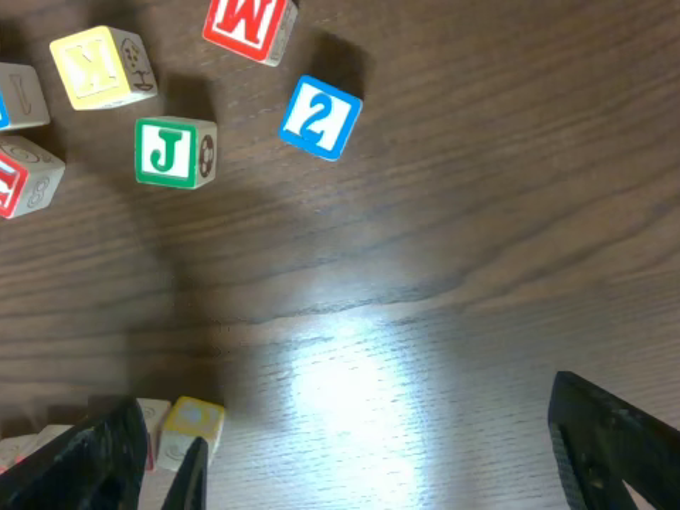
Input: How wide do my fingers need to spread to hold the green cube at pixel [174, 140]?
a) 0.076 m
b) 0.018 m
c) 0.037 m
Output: c)
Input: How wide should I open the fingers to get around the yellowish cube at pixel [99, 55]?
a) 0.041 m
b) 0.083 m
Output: a)
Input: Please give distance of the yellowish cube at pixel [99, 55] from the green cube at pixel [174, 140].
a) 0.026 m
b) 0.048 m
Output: b)
